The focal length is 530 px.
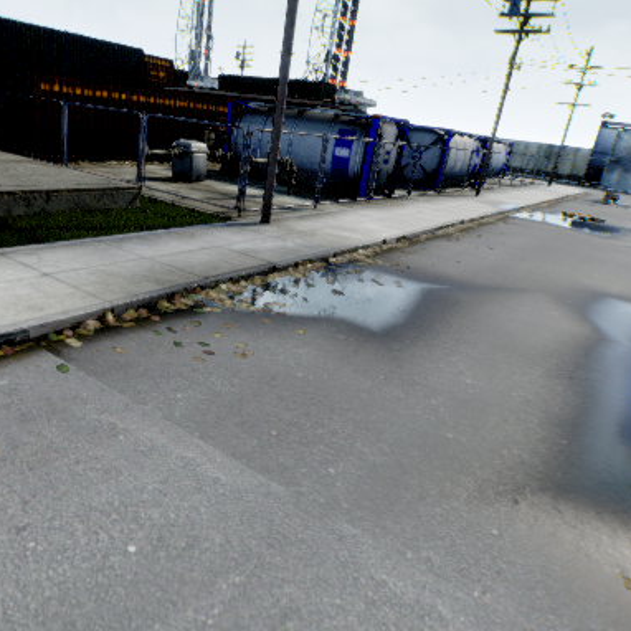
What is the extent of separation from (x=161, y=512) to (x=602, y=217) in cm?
3015

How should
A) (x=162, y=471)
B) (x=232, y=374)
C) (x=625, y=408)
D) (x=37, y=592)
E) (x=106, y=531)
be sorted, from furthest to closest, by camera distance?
(x=625, y=408) → (x=232, y=374) → (x=162, y=471) → (x=106, y=531) → (x=37, y=592)

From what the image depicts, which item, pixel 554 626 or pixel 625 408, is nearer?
pixel 554 626

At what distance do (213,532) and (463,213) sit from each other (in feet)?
62.0

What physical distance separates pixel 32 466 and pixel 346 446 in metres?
2.61

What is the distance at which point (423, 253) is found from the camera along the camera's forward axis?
1353cm

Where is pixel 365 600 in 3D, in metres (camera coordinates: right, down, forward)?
(0.29, 1.74, 3.24)

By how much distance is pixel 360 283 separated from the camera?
10050 millimetres

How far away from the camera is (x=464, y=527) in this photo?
406 cm

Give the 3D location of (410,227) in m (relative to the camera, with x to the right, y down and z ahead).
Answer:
(2.67, -2.55, 15.89)

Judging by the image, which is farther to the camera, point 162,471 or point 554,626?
point 162,471

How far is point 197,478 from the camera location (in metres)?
3.99

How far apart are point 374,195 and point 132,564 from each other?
1915cm

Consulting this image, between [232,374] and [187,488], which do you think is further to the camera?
[232,374]

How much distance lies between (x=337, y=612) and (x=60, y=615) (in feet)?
5.16

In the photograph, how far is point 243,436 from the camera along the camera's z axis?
15.2ft

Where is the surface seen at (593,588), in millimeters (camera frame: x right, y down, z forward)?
(1827, 1827, 3726)

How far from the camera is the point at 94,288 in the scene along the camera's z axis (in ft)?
22.9

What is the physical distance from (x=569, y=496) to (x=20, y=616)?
4.22 m

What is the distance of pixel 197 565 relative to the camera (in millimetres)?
3211

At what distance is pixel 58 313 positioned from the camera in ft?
19.7

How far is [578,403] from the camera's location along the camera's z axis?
653 cm

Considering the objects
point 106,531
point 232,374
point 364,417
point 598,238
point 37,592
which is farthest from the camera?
point 598,238
